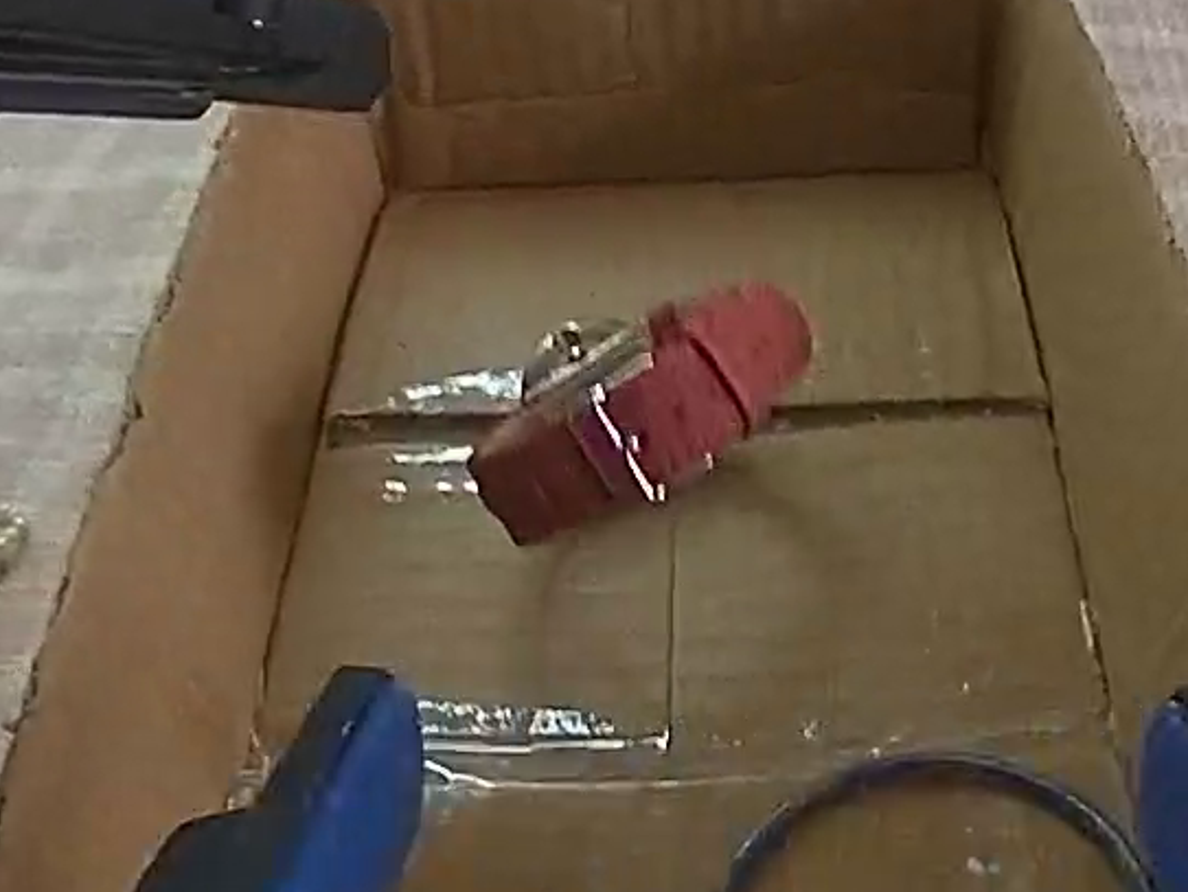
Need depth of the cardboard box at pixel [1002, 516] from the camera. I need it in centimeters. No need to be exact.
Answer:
26 cm
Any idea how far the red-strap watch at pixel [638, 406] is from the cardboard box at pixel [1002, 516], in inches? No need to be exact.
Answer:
3 in
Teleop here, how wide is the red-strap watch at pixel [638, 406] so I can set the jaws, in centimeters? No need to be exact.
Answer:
3 cm
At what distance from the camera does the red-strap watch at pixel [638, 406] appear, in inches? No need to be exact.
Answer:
9 in
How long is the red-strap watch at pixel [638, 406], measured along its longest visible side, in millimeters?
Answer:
68 mm
